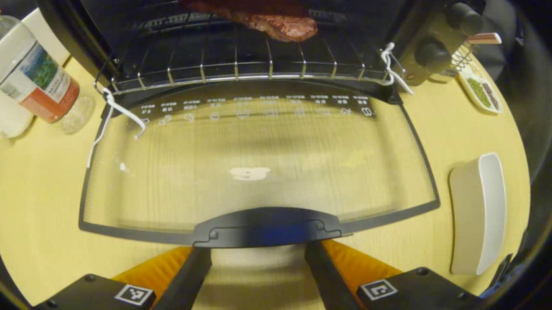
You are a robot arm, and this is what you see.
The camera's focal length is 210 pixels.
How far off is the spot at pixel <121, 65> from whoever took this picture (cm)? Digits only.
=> 14
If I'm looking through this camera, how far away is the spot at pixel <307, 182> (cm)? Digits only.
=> 16
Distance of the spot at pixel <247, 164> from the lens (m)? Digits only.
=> 0.16
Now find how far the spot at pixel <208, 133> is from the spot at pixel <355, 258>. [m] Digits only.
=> 0.15
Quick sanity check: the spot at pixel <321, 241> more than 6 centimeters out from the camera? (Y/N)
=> Y.
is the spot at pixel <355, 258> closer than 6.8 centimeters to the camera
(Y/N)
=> N.
